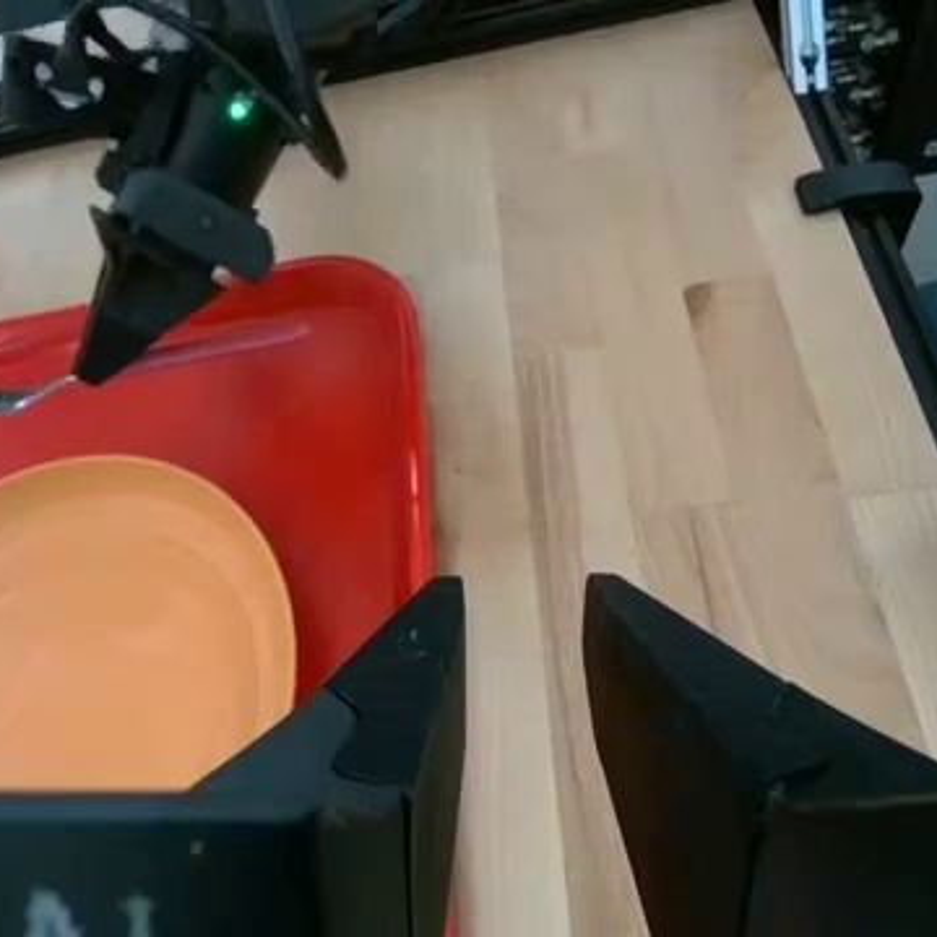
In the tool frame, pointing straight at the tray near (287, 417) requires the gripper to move down.
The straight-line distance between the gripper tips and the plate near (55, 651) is 36.4 centimeters.
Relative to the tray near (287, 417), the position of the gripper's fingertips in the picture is lower.
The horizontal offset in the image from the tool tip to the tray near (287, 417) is 9.8 centimeters left.
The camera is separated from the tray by 45.7 centimeters.
